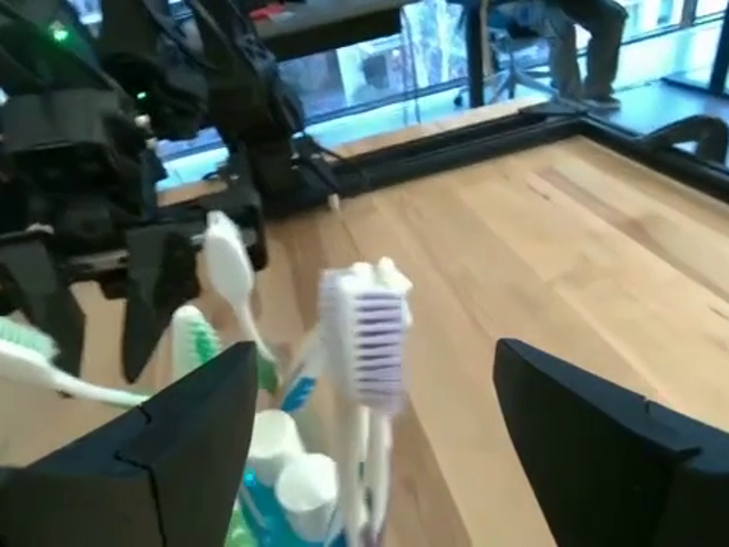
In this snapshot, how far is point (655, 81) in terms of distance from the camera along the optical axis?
309.5 cm

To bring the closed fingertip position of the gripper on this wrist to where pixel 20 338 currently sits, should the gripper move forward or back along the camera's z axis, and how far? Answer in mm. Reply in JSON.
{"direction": "forward", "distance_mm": 46}

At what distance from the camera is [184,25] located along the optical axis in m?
0.444

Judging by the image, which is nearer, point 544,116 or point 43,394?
point 43,394

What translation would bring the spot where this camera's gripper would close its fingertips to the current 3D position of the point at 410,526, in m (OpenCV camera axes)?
(0.018, 0.108, 0.136)

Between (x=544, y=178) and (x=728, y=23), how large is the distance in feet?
10.042

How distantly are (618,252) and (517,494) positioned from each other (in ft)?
0.769

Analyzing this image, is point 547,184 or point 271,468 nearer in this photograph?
point 271,468

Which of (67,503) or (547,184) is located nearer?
(67,503)

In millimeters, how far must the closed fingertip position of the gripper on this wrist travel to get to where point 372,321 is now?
31

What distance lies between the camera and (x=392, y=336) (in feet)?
0.465

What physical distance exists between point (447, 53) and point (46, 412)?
9.843 ft

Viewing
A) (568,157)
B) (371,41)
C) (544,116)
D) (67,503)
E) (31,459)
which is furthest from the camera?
(371,41)

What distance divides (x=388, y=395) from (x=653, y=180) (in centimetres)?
45.5

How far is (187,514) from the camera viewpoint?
6.6 cm

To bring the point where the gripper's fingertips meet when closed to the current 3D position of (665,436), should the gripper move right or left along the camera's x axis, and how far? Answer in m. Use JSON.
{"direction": "right", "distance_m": 0.034}

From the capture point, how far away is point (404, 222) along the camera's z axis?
0.498m

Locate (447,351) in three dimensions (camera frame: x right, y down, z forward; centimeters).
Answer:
(5.7, 5.4, 34.2)

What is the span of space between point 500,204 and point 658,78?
327.5cm

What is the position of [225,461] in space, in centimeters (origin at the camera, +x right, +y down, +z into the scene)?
(-2.3, 3.1, 8.1)

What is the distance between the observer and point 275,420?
18.5 centimetres

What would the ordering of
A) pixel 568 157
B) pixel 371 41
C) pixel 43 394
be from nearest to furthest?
pixel 43 394, pixel 568 157, pixel 371 41

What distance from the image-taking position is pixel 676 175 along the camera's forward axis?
1.563 feet

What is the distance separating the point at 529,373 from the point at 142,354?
20.0cm

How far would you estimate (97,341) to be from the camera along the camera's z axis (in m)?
0.418

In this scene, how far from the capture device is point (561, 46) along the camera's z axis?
8.723 feet

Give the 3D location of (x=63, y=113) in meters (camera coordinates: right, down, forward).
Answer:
(-0.148, -0.079, 0.231)
